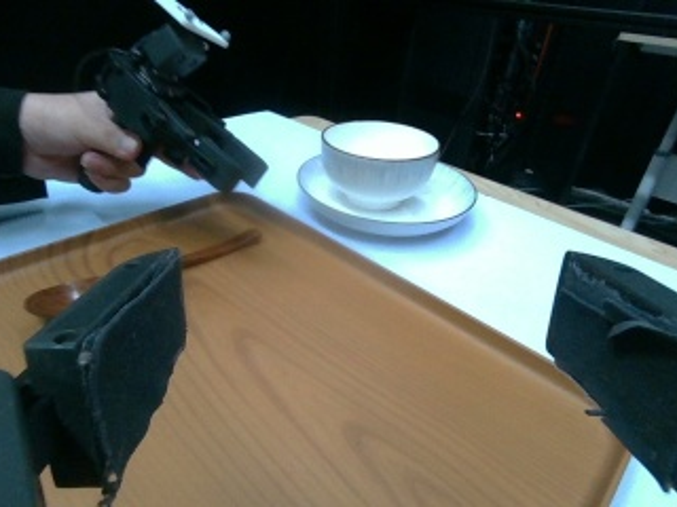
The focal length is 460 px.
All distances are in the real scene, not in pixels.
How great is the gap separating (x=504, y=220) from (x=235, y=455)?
36.3 cm

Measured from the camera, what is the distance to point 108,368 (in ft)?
0.21

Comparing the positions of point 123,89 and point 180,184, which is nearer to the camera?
point 123,89

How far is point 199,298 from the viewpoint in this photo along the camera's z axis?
1.067 feet

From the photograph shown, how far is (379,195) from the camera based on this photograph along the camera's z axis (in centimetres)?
42.6

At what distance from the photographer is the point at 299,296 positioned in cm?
33.7

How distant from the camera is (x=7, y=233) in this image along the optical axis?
1.235 feet

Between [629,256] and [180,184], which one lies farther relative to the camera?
[180,184]

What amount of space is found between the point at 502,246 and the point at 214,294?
265mm

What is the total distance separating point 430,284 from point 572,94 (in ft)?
6.42

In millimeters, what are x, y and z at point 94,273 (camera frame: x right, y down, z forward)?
(-184, 15, 339)

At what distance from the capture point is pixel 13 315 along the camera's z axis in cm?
29.2

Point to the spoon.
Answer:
[53, 301]

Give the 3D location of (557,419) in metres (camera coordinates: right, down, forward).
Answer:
(0.124, 0.094, 0.264)

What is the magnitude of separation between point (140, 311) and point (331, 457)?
18.4 centimetres

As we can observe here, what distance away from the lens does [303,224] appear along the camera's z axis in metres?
0.41

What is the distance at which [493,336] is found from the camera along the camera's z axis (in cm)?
30.7

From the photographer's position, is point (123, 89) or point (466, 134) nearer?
point (123, 89)
